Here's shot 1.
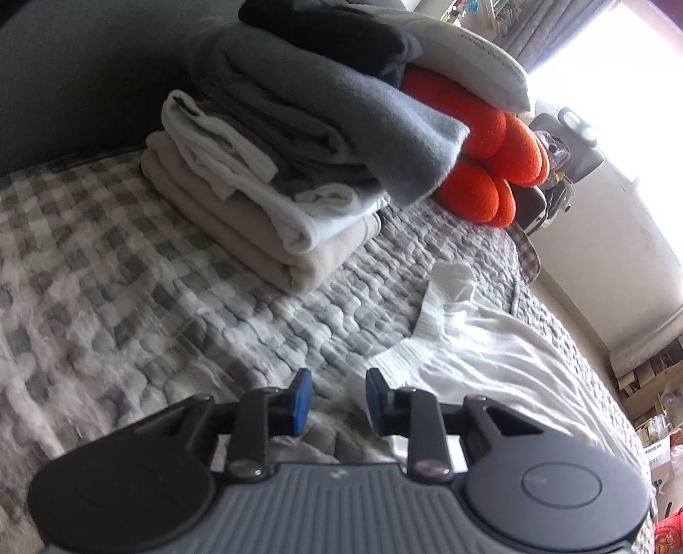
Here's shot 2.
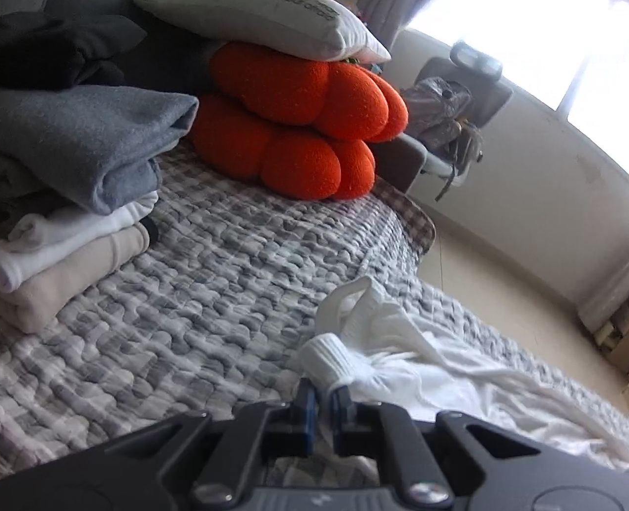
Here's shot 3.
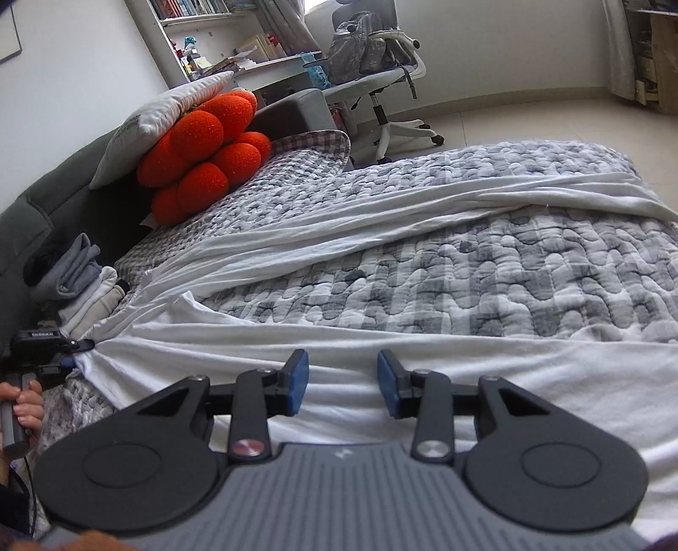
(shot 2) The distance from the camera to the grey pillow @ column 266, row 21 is 44 centimetres.
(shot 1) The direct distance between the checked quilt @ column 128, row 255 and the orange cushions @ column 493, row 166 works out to 57 centimetres.
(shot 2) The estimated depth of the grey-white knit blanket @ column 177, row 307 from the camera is 29 centimetres.
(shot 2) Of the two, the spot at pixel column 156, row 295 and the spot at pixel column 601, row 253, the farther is the spot at pixel column 601, row 253.
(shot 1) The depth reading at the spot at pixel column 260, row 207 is 21 centimetres.
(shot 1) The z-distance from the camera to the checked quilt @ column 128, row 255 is 18 centimetres.
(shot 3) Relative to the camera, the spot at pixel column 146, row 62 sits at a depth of 103 centimetres.
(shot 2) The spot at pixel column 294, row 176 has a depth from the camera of 53 centimetres.
